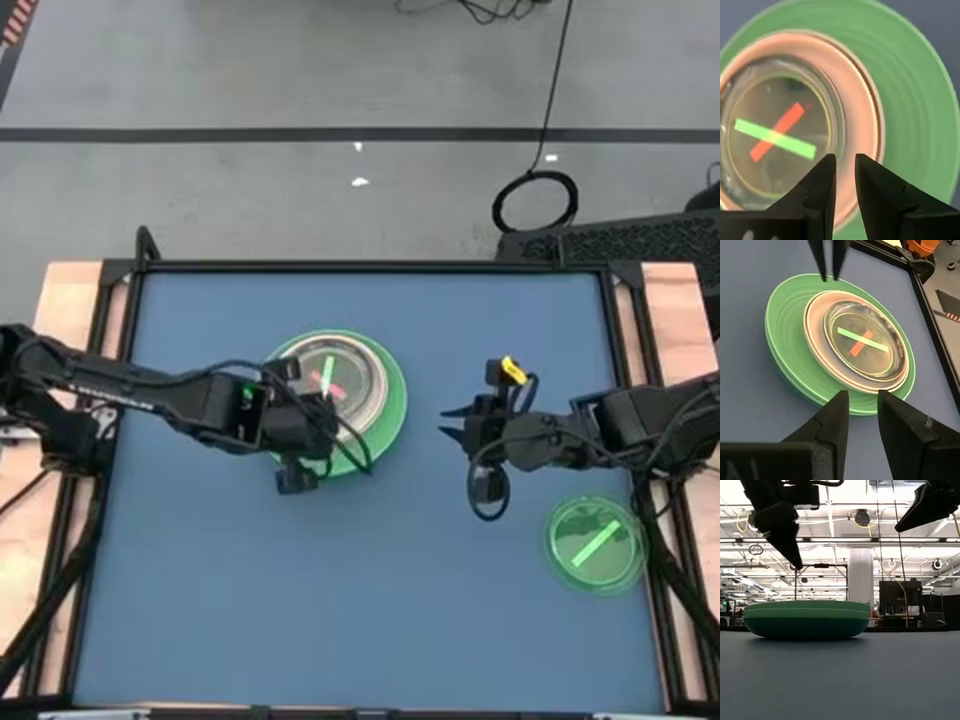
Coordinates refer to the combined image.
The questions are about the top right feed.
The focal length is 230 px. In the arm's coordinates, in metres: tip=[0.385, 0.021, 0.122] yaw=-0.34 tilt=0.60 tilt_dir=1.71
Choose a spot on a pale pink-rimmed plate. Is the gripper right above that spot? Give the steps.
Pale pink-rimmed plate: at (867, 105)
Spot straight below the gripper: (872, 168)
Offset right in the picture ≈ 0.005 m (measured parallel to the ground, though from here the point appears left of the landing spot)
Offset up in the picture ≈ 0.049 m
Picture right, in the arm's axes = (cos(yaw), sin(yaw)) = (cos(-0.34), sin(-0.34)) = (0.943, -0.333)
Picture up, in the arm's axes = (-sin(yaw), cos(yaw)) = (0.333, 0.943)
Move = offset right · picture right + offset up · picture up = 0.005 · (0.943, -0.333) + 0.049 · (0.333, 0.943) = (0.021, 0.045) m
Target = tip + move = (0.385, 0.021) + (0.021, 0.045) = (0.406, 0.066) m
Distance to move = √(0.021² + 0.045²) = 0.050 m
Lined up (within 0.02 m)? 0.050 ≥ 0.02, so no
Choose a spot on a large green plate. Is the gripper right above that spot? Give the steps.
Large green plate: at (914, 105)
Spot straight below the gripper: (872, 168)
Offset right in the picture ≈ 0.040 m
Offset up in the picture ≈ 0.050 m
Picture right, in the arm's axes = (cos(yaw), sin(yaw)) = (cos(-0.34), sin(-0.34)) = (0.943, -0.333)
Picture up, in the arm's axes = (-sin(yaw), cos(yaw)) = (0.333, 0.943)
Move = offset right · picture right + offset up · picture up = 0.040 · (0.943, -0.333) + 0.050 · (0.333, 0.943) = (0.054, 0.034) m
Target = tip + move = (0.385, 0.021) + (0.054, 0.034) = (0.439, 0.055) m
Distance to move = √(0.054² + 0.034²) = 0.064 m
Lined up (within 0.02 m)? 0.064 ≥ 0.02, so no
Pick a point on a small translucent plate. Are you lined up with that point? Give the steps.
Small translucent plate: at (773, 133)
Spot straight below the gripper: (872, 168)
Offset right in the picture ≈ -0.090 m
Offset up in the picture ≈ 0.034 m
Picture right, in the arm's axes = (cos(yaw), sin(yaw)) = (cos(-0.34), sin(-0.34)) = (0.943, -0.333)
Picture up, in the arm's axes = (-sin(yaw), cos(yaw)) = (0.333, 0.943)
Move = offset right · picture right + offset up · picture up = -0.090 · (0.943, -0.333) + 0.034 · (0.333, 0.943) = (-0.074, 0.062) m
Target = tip + move = (0.385, 0.021) + (-0.074, 0.062) = (0.311, 0.083) m
Distance to move = √((-0.074)² + 0.062²) = 0.097 m
Lined up (within 0.02 m)? 0.097 ≥ 0.02, so no
